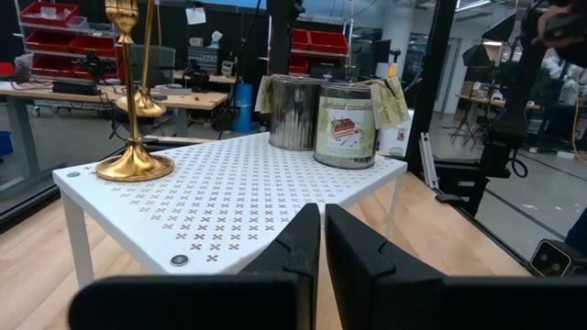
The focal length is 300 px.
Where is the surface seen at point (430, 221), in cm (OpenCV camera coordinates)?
(24.3, 9.7, 53.5)

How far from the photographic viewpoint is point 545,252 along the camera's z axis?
393 millimetres

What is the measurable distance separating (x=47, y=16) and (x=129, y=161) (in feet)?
18.735

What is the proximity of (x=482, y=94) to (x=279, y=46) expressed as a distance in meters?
4.797

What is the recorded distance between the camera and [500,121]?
76.8 cm

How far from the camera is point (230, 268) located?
0.538ft

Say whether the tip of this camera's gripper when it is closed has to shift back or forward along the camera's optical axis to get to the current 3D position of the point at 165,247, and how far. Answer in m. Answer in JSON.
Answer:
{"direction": "forward", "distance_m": 0.064}

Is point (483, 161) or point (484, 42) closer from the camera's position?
point (483, 161)

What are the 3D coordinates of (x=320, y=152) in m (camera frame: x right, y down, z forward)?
(0.029, -0.018, 0.349)

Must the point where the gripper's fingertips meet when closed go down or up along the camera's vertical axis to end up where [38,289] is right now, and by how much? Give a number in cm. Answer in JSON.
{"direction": "down", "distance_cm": 10.9}

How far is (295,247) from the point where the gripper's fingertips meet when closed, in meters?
0.040

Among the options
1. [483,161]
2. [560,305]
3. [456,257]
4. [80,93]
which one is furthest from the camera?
[80,93]

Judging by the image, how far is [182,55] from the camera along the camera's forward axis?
15.282ft

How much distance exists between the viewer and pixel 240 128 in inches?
178.26

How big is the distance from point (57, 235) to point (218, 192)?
309 mm

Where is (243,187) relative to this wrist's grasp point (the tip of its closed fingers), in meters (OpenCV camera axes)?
(-0.057, -0.002, 0.158)

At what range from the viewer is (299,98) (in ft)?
1.216

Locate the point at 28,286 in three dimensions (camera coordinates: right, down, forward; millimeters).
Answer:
(-283, 126, 312)

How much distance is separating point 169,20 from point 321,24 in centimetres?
235.6

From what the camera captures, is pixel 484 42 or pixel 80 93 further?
pixel 484 42

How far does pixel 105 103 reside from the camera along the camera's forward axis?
1958mm

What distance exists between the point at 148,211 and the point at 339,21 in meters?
5.059

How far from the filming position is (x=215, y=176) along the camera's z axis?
0.289 meters

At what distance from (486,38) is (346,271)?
211.91 inches

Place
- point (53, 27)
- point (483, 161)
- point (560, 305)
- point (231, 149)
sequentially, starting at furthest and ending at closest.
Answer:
point (53, 27)
point (483, 161)
point (231, 149)
point (560, 305)

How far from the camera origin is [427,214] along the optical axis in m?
0.564

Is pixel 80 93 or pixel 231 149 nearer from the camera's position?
pixel 231 149
